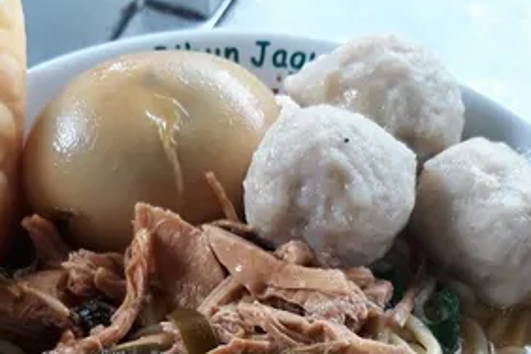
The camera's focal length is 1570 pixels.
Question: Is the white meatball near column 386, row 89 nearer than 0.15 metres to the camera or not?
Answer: no

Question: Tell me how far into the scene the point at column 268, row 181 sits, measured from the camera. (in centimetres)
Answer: About 34.1 centimetres from the camera.

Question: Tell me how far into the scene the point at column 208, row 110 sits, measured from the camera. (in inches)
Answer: It's about 14.3 inches away.

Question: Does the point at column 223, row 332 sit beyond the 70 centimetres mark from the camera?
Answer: no

